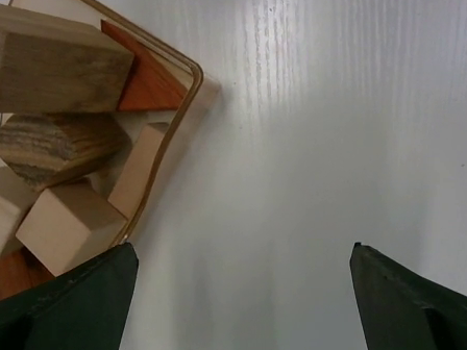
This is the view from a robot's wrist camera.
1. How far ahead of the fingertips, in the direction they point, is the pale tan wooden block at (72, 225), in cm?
3.0
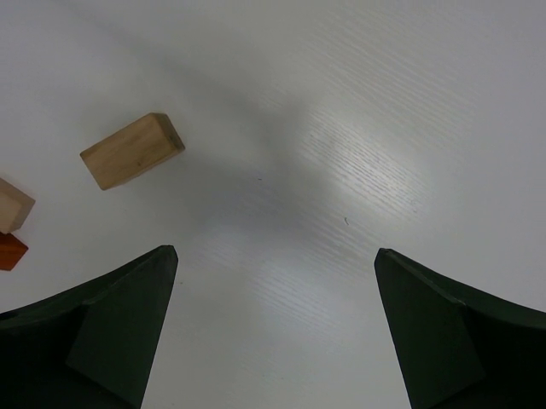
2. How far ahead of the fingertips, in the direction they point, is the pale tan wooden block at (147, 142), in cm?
9.9
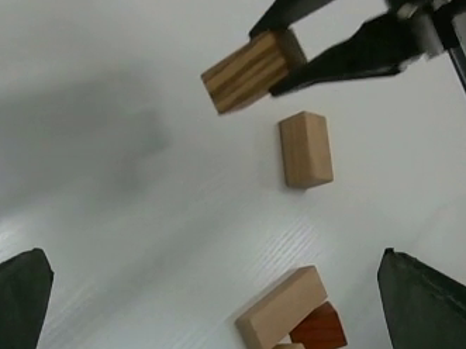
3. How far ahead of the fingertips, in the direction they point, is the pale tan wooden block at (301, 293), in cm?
14.0
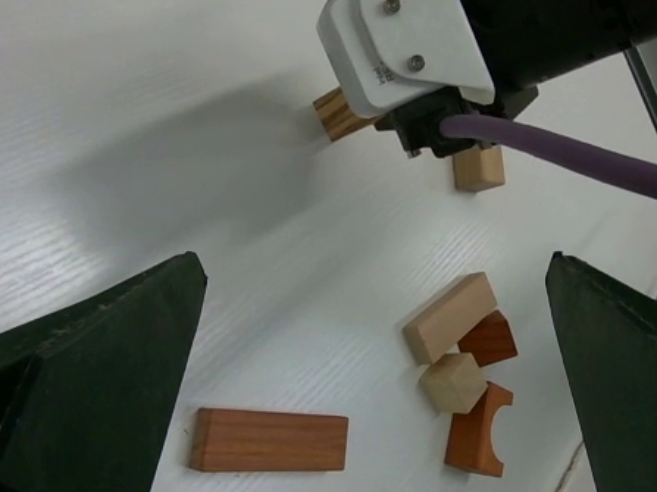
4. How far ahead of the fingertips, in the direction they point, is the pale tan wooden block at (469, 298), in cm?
14.0
